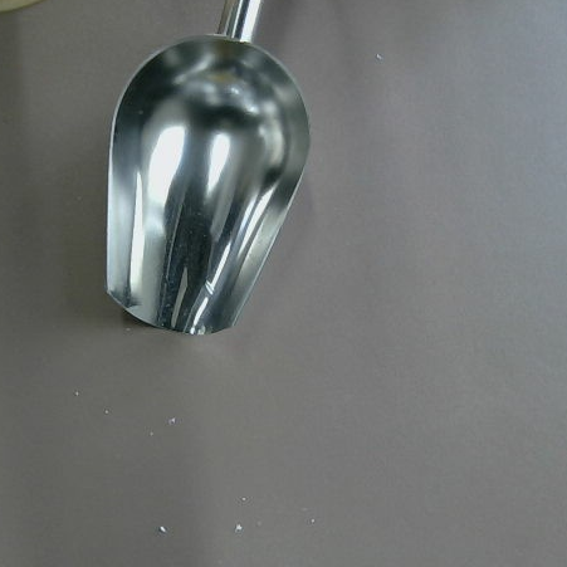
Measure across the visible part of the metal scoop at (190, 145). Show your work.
Physical size ≈ 9.6 cm
Edges: (111, 138), (306, 156)
Apparent size = √((306 - 111)² + (156 - 138)²) = 196 px
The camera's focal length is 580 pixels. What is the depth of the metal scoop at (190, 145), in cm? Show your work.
Depth = focal length × physical size / apparent size = 580 × 9.6 / 196 = 28.4 cm
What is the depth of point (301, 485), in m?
0.301
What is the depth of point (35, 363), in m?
0.314
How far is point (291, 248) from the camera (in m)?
0.314
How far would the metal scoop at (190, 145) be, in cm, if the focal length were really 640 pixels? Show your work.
Depth = focal length × physical size / apparent size = 640 × 9.6 / 196 = 31.3 cm
